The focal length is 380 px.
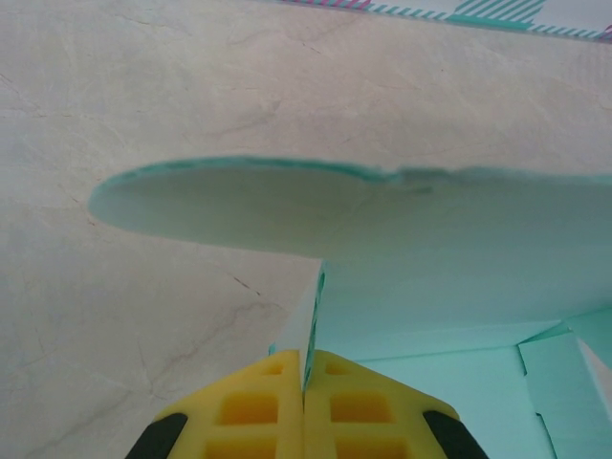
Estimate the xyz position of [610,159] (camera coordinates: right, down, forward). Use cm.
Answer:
(25.0, -5.8, 29.9)

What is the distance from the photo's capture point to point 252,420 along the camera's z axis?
0.072 metres

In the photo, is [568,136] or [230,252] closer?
[230,252]

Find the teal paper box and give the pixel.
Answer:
(440, 287)

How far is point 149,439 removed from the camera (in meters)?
0.056

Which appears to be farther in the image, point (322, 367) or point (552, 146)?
point (552, 146)

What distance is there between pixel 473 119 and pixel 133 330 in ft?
0.931

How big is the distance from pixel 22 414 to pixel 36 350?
2.8cm

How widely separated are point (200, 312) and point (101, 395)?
5.8 cm

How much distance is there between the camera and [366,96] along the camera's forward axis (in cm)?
29.0

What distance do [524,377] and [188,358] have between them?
179mm

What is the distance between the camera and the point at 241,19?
309 mm

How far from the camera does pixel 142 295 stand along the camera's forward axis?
7.79 inches

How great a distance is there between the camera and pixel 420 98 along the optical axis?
297 millimetres

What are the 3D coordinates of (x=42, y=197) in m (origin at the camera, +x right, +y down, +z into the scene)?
(-0.148, -0.019, 0.214)

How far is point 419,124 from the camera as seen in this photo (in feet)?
0.933

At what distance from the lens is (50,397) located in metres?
0.171

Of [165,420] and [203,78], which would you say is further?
[203,78]
